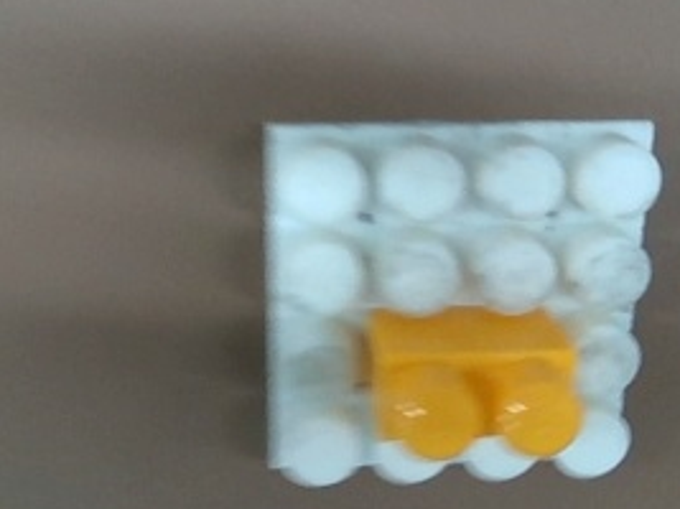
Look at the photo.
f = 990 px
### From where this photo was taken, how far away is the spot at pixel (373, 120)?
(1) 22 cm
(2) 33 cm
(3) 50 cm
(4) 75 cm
2

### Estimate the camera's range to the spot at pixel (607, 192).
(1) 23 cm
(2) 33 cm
2

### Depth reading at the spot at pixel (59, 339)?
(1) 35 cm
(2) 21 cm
1

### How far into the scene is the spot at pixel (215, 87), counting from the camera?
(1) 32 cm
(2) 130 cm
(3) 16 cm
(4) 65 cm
1

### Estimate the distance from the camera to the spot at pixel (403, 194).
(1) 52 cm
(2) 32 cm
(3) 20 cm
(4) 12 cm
2

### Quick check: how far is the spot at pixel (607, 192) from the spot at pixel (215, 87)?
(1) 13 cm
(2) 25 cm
1

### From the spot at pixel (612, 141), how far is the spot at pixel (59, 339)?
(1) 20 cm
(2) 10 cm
1

